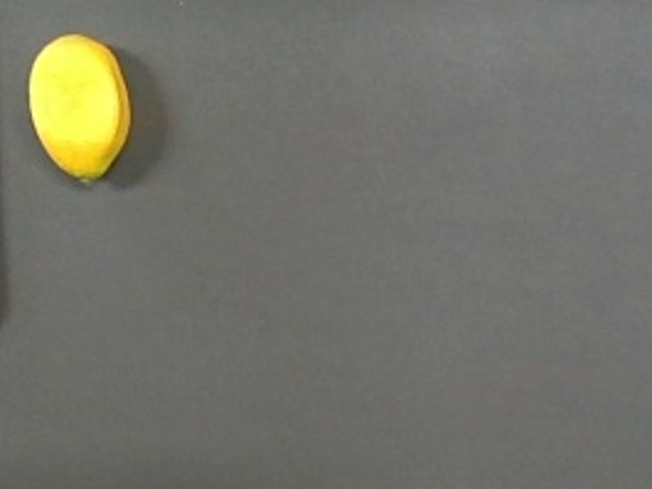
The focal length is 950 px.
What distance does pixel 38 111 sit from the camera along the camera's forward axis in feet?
1.916

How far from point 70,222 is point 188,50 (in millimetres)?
133

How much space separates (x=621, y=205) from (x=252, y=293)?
24.6 cm

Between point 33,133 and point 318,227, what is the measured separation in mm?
190

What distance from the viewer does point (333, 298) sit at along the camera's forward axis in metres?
0.619

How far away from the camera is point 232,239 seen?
2.034 feet

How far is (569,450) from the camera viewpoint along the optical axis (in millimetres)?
617

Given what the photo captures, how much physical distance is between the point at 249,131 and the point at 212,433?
0.199 meters

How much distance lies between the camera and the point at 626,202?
0.605m

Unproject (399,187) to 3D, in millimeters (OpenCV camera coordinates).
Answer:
(48, -36, 612)

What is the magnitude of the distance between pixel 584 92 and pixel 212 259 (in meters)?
0.261

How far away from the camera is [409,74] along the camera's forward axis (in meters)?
0.607

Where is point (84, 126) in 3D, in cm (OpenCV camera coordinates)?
(-14.2, -6.9, 58.1)

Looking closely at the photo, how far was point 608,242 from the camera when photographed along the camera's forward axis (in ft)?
1.991

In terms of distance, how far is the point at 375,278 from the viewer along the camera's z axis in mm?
616

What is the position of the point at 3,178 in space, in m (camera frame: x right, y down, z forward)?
(-0.204, -0.041, 0.625)

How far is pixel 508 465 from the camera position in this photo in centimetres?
61.9

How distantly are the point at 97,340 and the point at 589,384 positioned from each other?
0.325m
